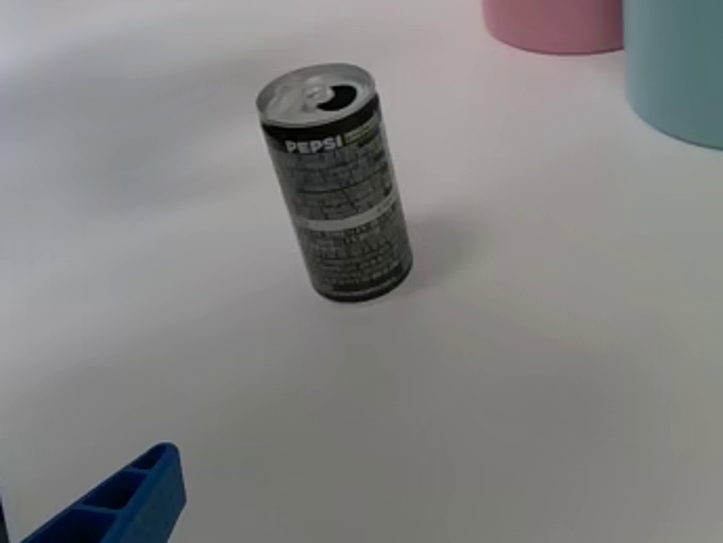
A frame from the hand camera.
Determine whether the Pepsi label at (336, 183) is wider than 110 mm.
no
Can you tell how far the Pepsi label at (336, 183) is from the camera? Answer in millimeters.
Approximately 352 mm.
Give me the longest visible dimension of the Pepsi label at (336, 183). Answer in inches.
I make the Pepsi label at (336, 183) about 4.4 in.
